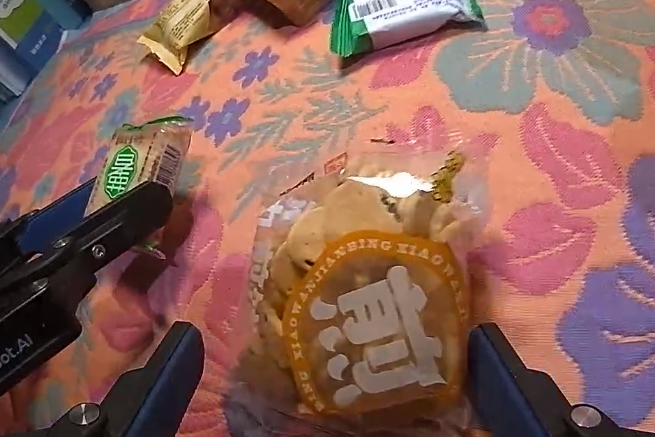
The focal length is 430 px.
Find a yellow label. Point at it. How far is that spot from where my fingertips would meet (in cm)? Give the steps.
Where the fingertips would meet: at (332, 331), depth ≈ 12.9 cm
Yellow label: at (377, 320), depth ≈ 9.9 cm
Forward = object depth − fingertip depth = 9.9 − 12.9 = -3.0 cm
Right of the fingertips ≈ 1.1 cm
Down from the fingertips ≈ -1.1 cm
Total distance = √(forward² + right² + down²) = √((-3.0)² + 1.1² + (-1.1)²) = 3.4 cm
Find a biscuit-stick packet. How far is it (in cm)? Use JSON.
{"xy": [358, 276], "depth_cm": 10.2}
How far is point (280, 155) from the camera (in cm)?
19.2
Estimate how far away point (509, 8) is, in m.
0.185
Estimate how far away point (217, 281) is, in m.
0.170
